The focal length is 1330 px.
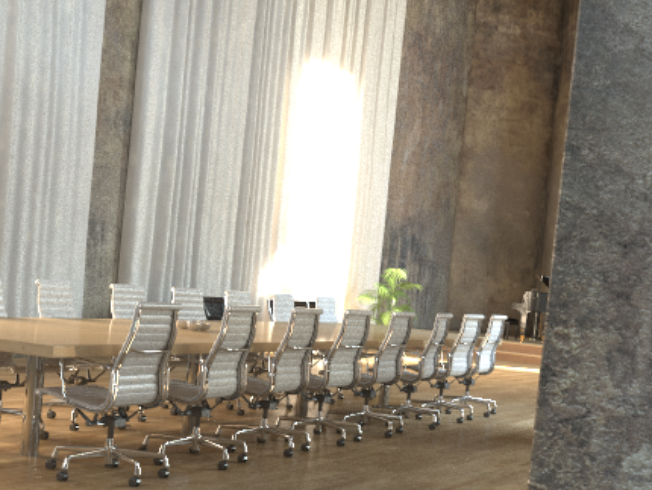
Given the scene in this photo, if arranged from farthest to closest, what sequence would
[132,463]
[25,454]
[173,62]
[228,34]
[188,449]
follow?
[228,34] > [173,62] > [188,449] > [25,454] > [132,463]

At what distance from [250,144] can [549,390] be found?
14.8 m

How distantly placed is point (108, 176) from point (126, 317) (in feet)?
19.3

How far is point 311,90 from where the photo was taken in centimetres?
2060

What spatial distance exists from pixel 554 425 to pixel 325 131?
16.9 metres

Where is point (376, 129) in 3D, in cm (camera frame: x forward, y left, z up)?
(2293, -88, 193)

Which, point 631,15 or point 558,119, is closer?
point 631,15

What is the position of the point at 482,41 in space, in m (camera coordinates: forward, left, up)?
(27.28, -3.18, 4.06)

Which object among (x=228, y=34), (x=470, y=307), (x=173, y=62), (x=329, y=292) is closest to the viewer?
(x=173, y=62)

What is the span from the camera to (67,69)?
49.8 ft

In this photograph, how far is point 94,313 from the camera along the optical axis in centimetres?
1622

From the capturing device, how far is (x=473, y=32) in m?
27.3

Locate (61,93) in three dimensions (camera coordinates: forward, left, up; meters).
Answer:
(15.13, 2.85, 1.61)

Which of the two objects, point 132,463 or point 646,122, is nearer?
point 646,122

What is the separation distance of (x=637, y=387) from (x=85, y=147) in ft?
39.4

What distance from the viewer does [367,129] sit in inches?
890

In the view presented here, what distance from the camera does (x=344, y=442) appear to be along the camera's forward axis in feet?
32.4

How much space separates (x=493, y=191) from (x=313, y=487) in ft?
65.4

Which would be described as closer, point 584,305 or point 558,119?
point 584,305

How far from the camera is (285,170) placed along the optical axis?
1992 cm

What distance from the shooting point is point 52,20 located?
1495 centimetres

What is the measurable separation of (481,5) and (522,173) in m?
3.45

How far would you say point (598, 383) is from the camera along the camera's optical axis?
14.2 feet
